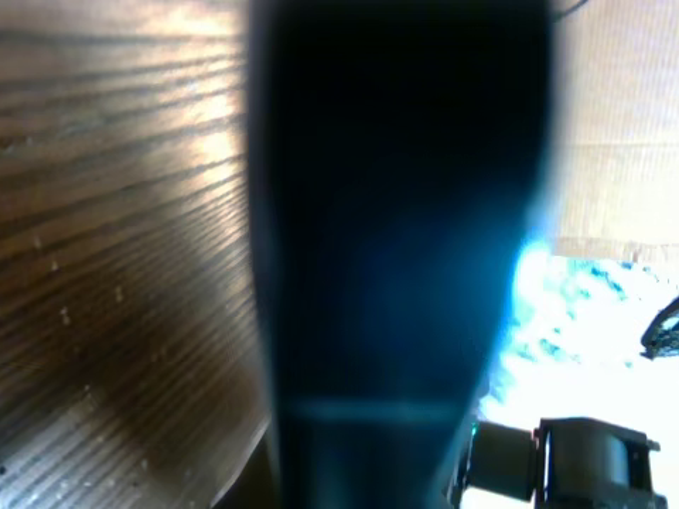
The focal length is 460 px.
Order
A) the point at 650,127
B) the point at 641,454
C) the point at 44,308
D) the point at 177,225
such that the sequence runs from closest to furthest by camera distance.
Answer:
the point at 44,308 → the point at 177,225 → the point at 641,454 → the point at 650,127

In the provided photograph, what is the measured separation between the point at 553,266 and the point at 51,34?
99.0 centimetres

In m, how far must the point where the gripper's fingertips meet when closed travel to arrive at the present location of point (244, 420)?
0.06

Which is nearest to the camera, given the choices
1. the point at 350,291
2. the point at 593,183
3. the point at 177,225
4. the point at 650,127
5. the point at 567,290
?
the point at 177,225

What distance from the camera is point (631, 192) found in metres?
0.84

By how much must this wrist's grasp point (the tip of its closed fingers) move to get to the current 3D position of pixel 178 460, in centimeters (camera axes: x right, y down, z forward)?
(-3.7, 2.0, 2.3)

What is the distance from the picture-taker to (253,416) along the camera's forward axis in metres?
0.15

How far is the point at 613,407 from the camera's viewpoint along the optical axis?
3.222 ft

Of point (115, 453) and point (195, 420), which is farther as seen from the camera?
point (195, 420)

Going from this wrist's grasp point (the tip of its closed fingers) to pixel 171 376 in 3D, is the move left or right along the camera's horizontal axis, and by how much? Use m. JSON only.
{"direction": "left", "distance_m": 0.037}

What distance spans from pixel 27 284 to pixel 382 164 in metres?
0.11

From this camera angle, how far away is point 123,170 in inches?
3.78

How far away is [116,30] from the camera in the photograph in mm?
92

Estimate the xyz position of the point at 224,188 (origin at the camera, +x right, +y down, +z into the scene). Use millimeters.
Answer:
(-33, -18, 128)

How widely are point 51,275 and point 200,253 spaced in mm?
42

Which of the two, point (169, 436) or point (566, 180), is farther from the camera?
point (566, 180)

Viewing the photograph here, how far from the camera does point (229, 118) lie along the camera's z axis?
5.02 inches

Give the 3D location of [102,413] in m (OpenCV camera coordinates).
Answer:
(-0.051, 0.034, 0.095)

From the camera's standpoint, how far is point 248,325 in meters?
0.14

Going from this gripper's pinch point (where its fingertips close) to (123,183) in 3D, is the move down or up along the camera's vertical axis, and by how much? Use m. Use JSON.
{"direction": "up", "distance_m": 0.049}

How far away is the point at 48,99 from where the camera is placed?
80 millimetres

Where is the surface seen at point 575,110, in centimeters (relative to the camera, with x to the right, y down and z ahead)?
(40.3, -24.7, 80.4)

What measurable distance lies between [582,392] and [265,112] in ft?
3.53

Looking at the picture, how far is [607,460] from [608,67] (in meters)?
0.65

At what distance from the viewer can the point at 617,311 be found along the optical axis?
36.94 inches

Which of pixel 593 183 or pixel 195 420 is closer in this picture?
pixel 195 420
